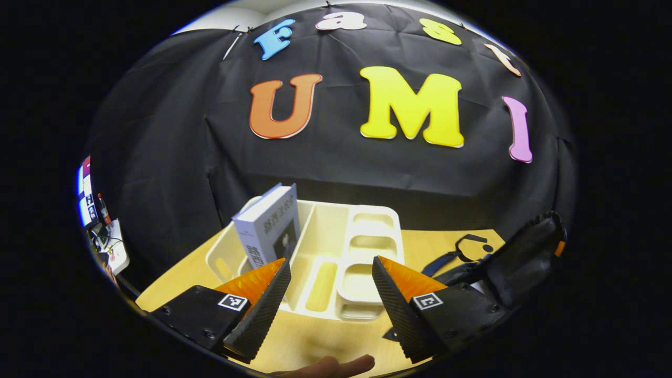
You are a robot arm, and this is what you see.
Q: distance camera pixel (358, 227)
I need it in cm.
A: 29.9 cm.
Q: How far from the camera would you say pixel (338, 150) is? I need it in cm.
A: 51.9 cm.
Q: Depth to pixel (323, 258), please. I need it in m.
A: 0.398 m.
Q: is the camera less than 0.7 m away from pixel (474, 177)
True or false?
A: True.
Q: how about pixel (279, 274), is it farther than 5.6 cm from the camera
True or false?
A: True.
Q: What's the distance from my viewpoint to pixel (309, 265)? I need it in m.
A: 0.348 m.
